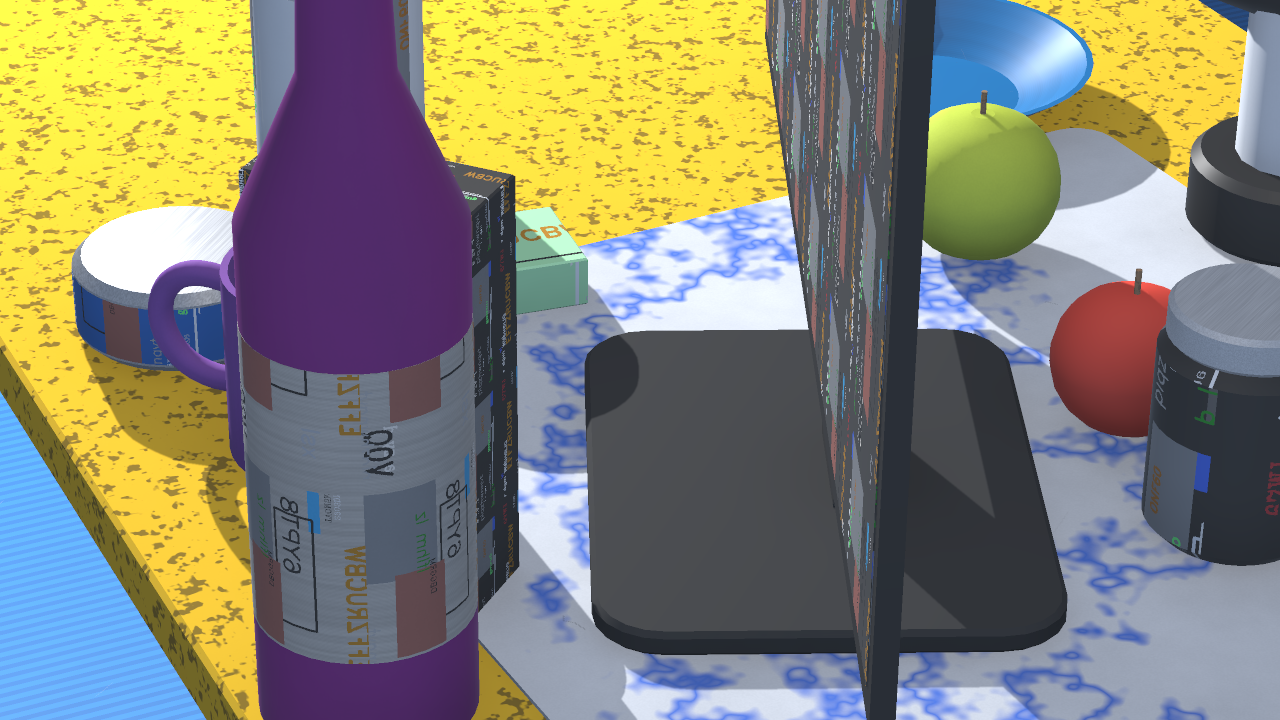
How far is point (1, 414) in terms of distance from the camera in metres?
2.895

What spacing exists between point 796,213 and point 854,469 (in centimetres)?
24.9

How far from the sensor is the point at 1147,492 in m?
1.265

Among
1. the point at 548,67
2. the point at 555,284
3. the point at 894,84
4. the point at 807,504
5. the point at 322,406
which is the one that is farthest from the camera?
the point at 548,67

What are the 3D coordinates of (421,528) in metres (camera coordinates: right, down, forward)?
(-0.071, 0.055, 1.110)

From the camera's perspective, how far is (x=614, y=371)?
135.5cm

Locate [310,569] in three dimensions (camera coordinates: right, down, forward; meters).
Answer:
(-0.107, 0.068, 1.113)

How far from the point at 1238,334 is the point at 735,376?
225 millimetres

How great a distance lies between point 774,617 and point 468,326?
7.05 inches

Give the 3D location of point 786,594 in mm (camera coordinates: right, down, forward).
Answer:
(52, 83, 1218)

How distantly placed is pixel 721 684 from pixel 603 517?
0.333 ft

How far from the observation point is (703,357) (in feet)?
4.480

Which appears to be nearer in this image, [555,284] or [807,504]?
[807,504]

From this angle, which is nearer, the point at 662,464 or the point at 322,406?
the point at 322,406

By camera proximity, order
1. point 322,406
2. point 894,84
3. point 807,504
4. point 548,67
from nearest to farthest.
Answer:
point 894,84 → point 322,406 → point 807,504 → point 548,67

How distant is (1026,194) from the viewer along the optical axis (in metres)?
1.425

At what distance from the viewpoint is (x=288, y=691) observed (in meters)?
1.144

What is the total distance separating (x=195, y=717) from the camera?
2.517 m

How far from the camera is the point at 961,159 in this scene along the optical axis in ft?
4.667

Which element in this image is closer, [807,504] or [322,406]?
[322,406]

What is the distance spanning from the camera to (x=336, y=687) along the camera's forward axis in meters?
1.133

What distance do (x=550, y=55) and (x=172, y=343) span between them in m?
0.371

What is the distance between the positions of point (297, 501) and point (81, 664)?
4.977 ft
